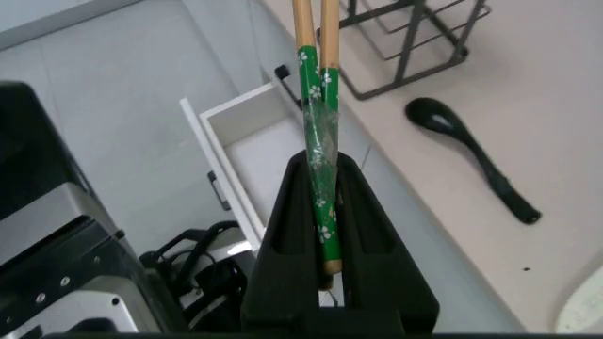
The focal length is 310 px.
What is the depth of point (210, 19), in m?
1.053
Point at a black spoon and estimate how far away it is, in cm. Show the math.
Pixel: (430, 114)
Endpoints: (414, 100), (541, 215)
Size in the image = √((541 - 414)² + (215 - 100)²) = 171 px
Physical size ≈ 15.2 cm
Distance from the camera = focal length × physical size / size in the image = 310 × 15.2 / 171 = 27.6 cm
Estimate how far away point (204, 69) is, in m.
1.310
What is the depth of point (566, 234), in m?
0.262
